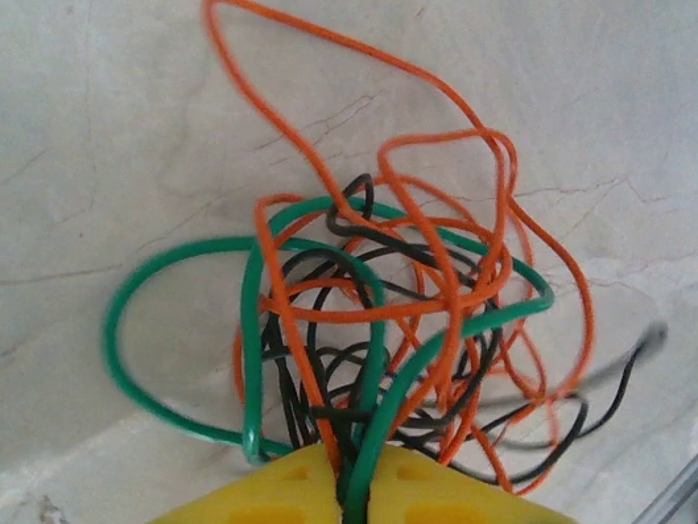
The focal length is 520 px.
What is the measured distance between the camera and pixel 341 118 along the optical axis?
0.117 m

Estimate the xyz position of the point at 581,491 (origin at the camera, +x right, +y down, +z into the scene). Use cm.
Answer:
(9.3, 9.1, 20.2)

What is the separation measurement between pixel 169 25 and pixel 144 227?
0.038m

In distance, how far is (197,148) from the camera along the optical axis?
4.04 inches

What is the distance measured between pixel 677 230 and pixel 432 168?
127 millimetres

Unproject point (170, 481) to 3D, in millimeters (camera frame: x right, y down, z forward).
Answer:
(-39, 48, 113)

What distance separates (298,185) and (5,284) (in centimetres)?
5.9

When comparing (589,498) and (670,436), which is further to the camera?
(670,436)

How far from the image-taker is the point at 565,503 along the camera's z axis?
0.648 feet

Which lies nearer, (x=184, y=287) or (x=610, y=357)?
(x=184, y=287)

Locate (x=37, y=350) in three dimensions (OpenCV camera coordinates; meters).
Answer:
(-0.058, 0.016, 0.094)

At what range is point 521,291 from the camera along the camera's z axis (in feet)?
0.522

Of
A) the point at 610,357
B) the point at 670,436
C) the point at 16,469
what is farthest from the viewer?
the point at 670,436

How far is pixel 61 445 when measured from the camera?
0.326 feet

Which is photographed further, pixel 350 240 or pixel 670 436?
pixel 670 436

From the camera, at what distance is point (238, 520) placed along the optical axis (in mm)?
68

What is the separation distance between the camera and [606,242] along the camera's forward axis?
0.178 m

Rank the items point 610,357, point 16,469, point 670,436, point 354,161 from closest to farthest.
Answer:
point 16,469 < point 354,161 < point 610,357 < point 670,436

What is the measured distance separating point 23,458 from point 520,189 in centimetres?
13.8

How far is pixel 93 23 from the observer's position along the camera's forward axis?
9.0 cm

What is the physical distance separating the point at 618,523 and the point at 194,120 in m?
0.239

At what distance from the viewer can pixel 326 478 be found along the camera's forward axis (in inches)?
2.94
